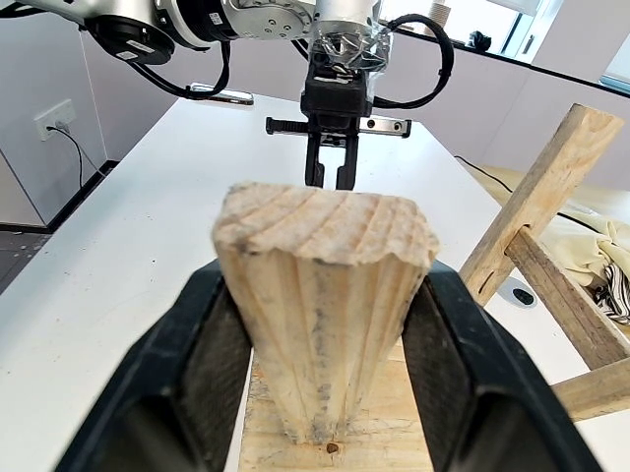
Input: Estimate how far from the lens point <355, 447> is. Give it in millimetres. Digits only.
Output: 137
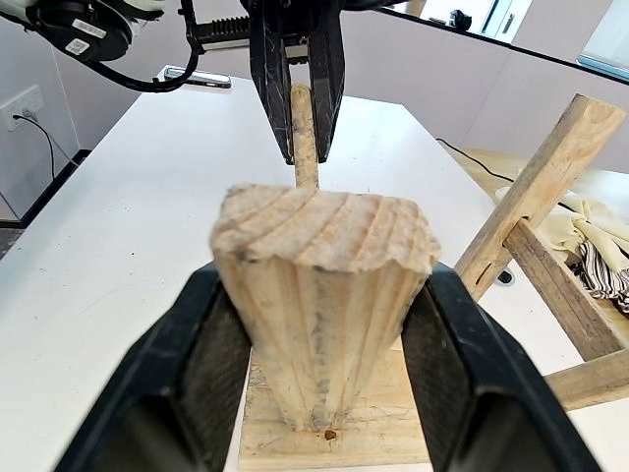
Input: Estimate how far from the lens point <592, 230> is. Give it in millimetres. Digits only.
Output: 430
